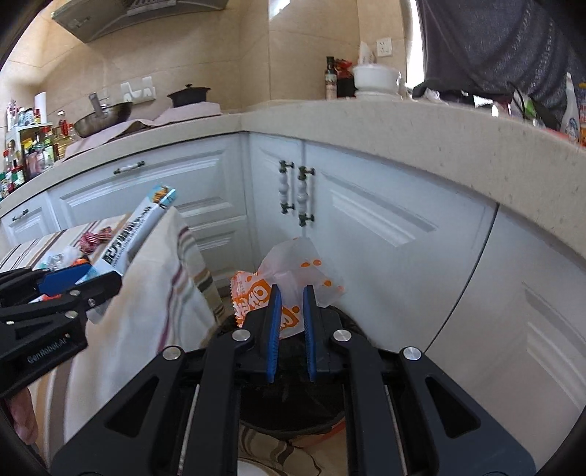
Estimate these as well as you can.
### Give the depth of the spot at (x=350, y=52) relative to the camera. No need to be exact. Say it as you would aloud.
seventy-four centimetres

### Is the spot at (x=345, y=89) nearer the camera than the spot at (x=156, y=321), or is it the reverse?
the spot at (x=156, y=321)

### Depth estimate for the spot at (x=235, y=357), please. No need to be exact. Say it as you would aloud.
seven centimetres

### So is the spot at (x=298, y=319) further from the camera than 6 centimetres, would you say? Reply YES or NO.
YES

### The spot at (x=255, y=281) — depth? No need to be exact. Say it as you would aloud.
thirteen centimetres

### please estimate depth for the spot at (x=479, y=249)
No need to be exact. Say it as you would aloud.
fifteen centimetres

